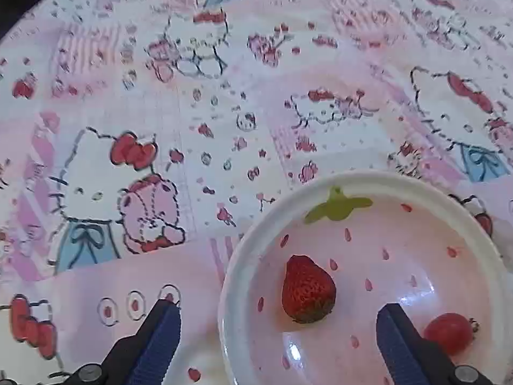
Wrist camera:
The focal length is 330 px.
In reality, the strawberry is 0.032 meters wide.
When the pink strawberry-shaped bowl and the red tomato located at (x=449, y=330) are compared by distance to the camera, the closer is the red tomato.
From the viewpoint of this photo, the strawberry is 0.191 meters away.
